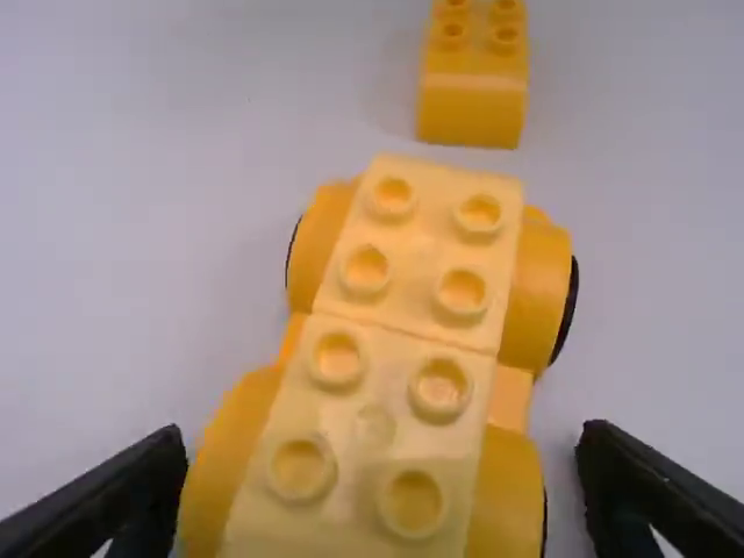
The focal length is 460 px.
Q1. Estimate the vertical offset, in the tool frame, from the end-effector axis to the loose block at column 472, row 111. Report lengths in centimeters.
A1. Estimate: 5.9 cm up.

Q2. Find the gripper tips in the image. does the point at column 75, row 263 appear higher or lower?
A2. In the image, the point at column 75, row 263 appears higher than the gripper tips.

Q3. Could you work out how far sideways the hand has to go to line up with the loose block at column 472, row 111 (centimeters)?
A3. Just about 2.7 cm right.

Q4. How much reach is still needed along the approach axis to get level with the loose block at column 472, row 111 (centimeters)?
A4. Around 7.7 cm to go.

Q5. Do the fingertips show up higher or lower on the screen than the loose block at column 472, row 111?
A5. In the photo, the fingertips appear lower than the loose block at column 472, row 111.

